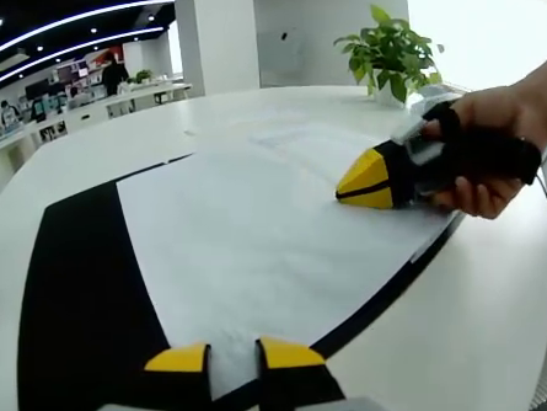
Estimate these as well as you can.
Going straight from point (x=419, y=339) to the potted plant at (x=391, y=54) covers 874 mm.
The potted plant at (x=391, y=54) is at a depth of 693 mm.
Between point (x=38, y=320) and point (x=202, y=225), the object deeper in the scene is point (x=202, y=225).
